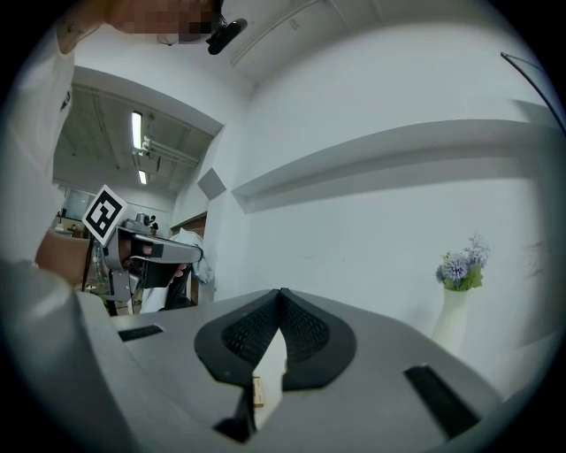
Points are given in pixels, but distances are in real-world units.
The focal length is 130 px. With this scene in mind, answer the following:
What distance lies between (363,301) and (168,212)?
6.393m

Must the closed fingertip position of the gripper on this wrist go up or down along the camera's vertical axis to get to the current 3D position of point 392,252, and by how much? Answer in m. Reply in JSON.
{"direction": "down", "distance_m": 0.055}

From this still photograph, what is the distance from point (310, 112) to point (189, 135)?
10.322 ft

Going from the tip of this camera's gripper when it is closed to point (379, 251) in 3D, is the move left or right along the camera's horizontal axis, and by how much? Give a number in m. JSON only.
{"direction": "right", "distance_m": 0.372}

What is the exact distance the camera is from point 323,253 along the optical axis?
1.938 feet

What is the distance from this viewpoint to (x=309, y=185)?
716 millimetres

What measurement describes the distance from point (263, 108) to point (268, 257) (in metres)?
1.272

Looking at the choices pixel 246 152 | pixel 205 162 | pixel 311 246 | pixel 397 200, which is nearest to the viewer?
pixel 397 200

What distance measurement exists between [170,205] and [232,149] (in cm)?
538.4

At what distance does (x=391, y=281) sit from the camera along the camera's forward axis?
385 millimetres

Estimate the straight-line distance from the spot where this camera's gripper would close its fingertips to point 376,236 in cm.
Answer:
50.8

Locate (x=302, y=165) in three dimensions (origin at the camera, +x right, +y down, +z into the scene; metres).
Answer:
(0.090, -0.289, 0.634)

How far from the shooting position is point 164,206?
4259 millimetres

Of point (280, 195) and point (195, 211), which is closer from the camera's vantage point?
point (280, 195)

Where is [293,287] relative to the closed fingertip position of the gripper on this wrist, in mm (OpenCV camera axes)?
(54, 277, 544)

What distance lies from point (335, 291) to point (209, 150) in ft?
5.070

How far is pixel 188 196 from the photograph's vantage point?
250.4 cm

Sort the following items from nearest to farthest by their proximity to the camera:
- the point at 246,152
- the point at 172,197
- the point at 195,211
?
the point at 246,152 < the point at 195,211 < the point at 172,197

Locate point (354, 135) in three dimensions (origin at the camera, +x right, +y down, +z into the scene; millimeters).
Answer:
(263, -329, 413)

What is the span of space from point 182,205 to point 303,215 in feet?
11.329

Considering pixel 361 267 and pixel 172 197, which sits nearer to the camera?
pixel 361 267

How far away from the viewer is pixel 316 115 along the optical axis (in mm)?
554

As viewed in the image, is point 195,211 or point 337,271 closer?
point 337,271

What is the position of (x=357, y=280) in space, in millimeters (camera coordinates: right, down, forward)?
(293, 229, 467)

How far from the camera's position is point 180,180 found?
391.2 cm

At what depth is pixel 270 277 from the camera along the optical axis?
2.521ft

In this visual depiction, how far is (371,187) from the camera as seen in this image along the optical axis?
49.9 cm
